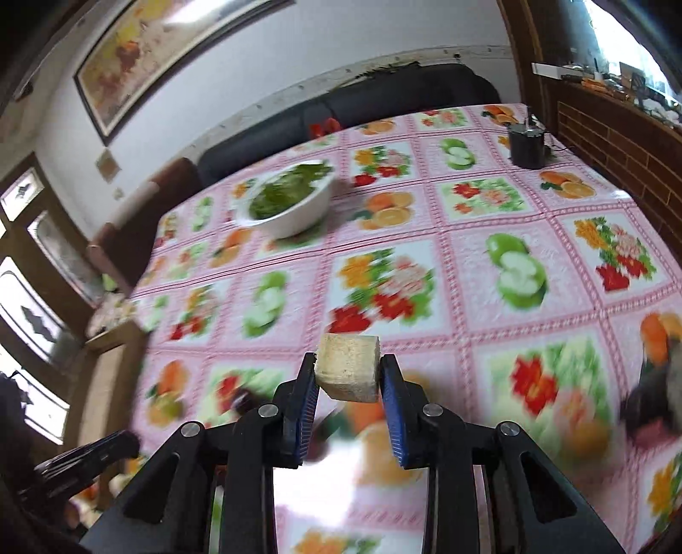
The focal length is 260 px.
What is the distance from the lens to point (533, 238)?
0.201 m

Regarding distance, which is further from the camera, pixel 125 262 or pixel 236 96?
pixel 236 96

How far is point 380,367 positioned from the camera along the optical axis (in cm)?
11.2

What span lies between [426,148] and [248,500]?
1.472ft

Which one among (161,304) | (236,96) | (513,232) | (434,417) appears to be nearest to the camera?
(434,417)

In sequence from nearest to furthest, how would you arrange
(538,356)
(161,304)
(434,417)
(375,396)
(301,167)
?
(434,417) < (375,396) < (538,356) < (301,167) < (161,304)

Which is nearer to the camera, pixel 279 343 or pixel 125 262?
pixel 279 343

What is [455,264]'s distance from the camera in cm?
22.0

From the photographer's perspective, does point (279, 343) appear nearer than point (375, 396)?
No

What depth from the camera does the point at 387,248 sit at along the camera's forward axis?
26.1cm

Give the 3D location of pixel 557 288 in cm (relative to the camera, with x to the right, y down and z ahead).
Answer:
(17.0, -0.4, 16.3)

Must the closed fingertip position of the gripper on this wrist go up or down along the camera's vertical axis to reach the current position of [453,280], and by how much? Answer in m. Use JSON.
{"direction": "up", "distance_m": 0.047}

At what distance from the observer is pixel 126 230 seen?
1024mm

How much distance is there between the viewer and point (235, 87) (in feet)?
3.874

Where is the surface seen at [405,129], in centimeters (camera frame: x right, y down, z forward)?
(10.0, -28.6, 38.8)

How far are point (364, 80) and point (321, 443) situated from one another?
1.596 m

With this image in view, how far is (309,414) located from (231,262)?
12.78 inches

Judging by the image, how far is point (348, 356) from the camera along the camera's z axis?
11.3 cm

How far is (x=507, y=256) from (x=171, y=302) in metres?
0.457

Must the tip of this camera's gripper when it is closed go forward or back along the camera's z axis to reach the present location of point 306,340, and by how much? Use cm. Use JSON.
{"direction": "forward", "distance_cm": 9.5}

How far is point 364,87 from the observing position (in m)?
1.070

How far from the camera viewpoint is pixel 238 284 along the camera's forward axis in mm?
312

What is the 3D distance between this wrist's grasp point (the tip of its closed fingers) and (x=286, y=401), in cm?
5.3

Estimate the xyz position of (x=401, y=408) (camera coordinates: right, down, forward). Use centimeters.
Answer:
(1.7, 3.7, 7.6)

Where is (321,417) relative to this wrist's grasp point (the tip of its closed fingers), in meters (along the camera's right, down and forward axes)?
(-0.020, 0.053, 0.045)

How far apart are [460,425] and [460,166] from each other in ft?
1.207

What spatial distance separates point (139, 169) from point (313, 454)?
252.5 centimetres
